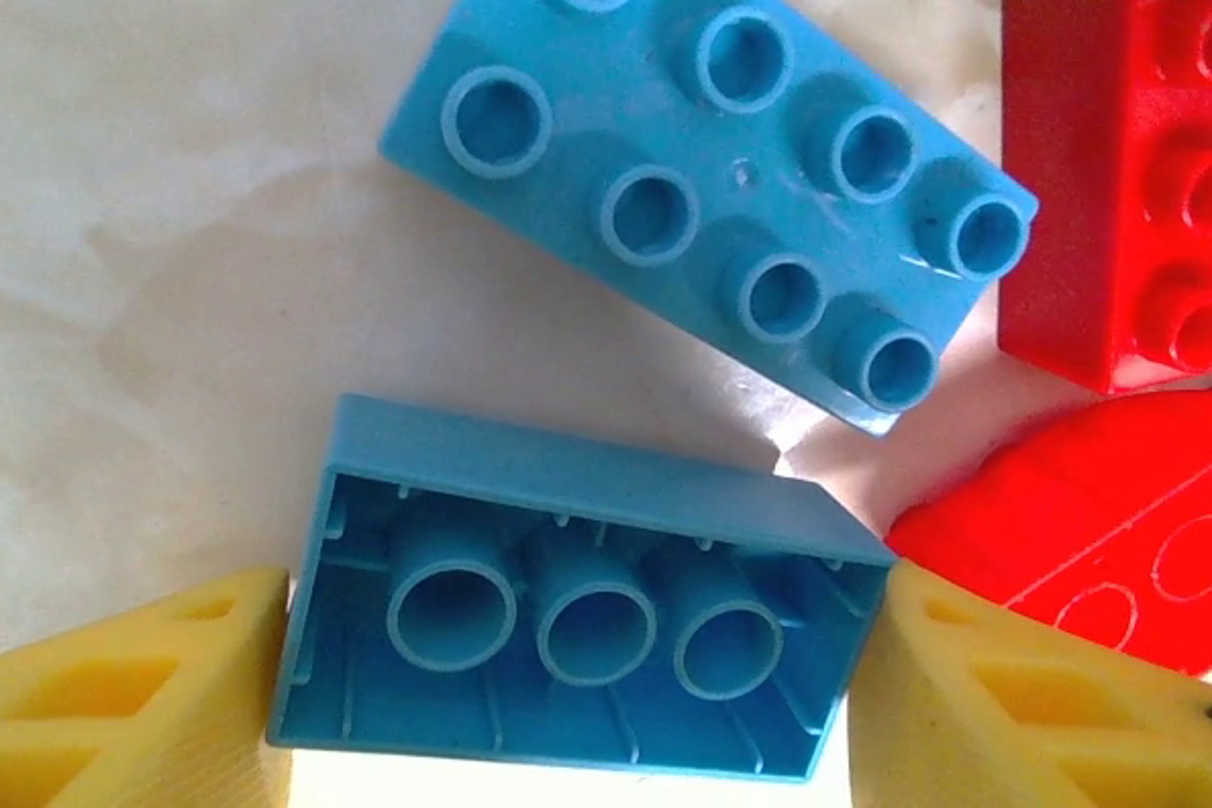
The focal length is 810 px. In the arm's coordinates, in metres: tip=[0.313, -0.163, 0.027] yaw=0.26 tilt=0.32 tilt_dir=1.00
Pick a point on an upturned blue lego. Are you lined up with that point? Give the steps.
Upturned blue lego: at (580, 615)
Where the gripper would land: (572, 618)
Error right in the picture ≈ -0.001 m
Error up in the picture ≈ 0.005 m
Picture right, in the arm's axes = (cos(yaw), sin(yaw)) = (cos(0.26), sin(0.26)) = (0.966, 0.257)
Picture up, in the arm's axes = (-sin(yaw), cos(yaw)) = (-0.257, 0.966)
Move = error right * picture right + error up * picture up = -0.001 * (0.966, 0.257) + 0.005 * (-0.257, 0.966) = (-0.002, 0.005) m
Goal = tip + move = (0.313, -0.163) + (-0.002, 0.005) = (0.311, -0.158) m
Distance to move = sqrt((-0.002)^2 + 0.005^2) = 0.005 m
Lined up (within 0.02 m)? 0.005 < 0.02, so yes
